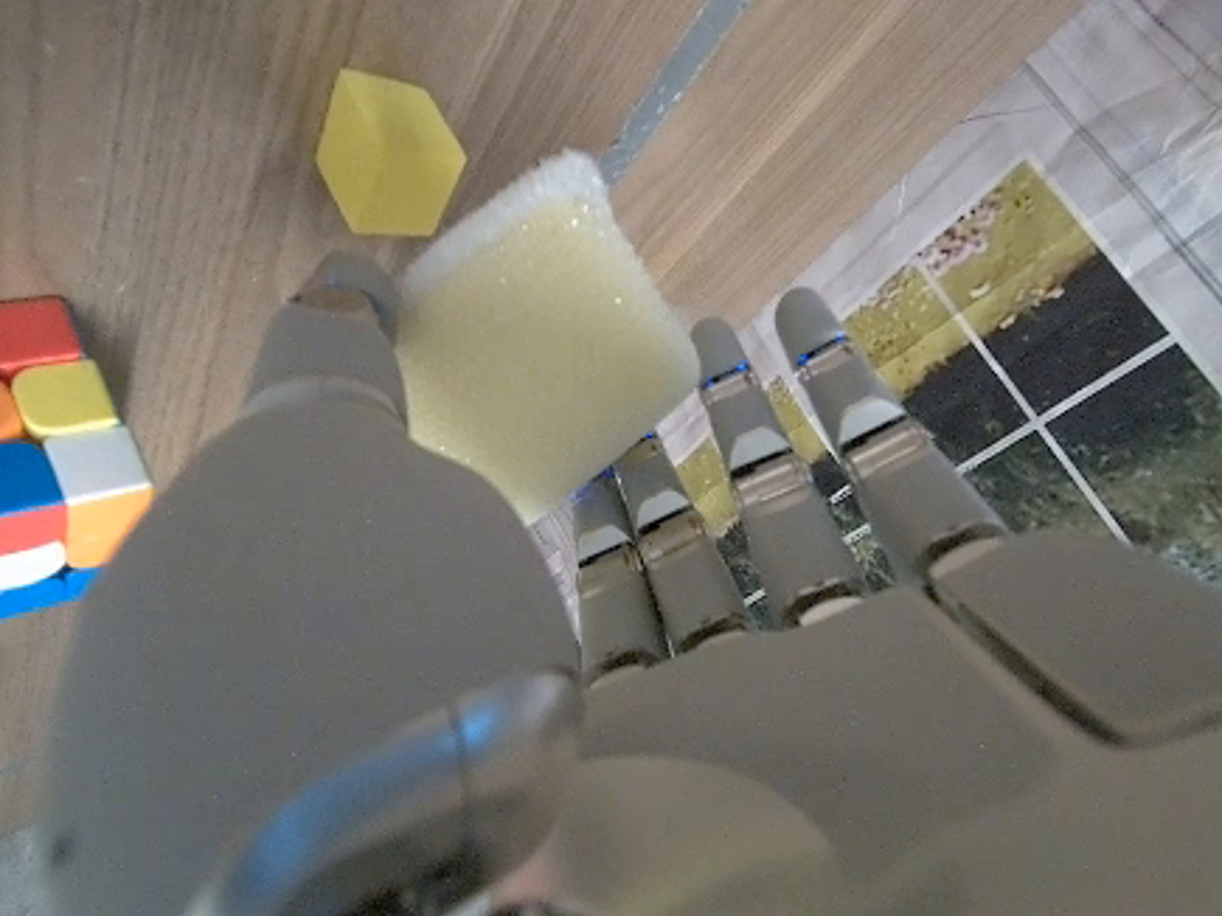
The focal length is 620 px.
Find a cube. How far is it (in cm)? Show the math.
Position in the image: (389, 155)
Opposite edges: (321, 142), (459, 179)
Size in the image = sqrt((459 - 321)^2 + (179 - 142)^2) = 143 px
Physical size: about 3.6 cm
Depth = focal length * physical size / size in the image = 620 * 3.6 / 143 = 15.6 cm
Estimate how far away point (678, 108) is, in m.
0.232
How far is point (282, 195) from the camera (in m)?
0.174
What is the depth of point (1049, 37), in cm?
35.1
